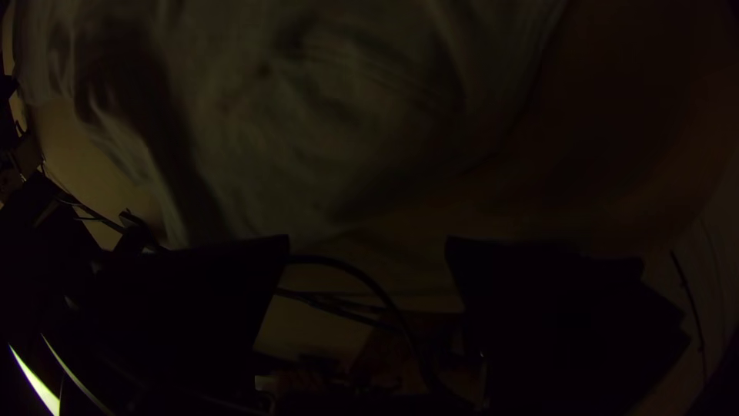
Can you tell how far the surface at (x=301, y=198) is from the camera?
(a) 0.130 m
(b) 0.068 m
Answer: a
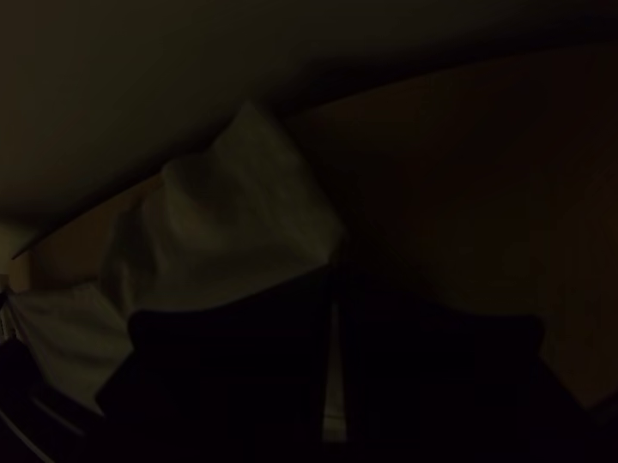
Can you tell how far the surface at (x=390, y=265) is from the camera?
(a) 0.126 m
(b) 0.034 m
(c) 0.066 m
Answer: a
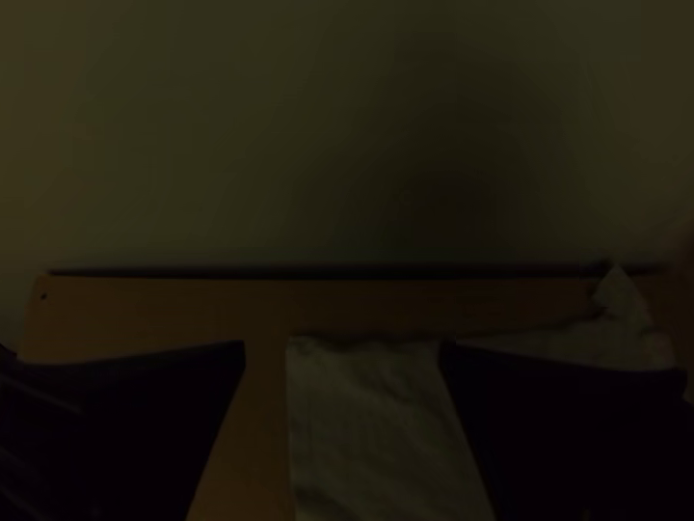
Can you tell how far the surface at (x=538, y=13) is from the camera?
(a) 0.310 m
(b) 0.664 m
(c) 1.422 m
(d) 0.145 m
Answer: d
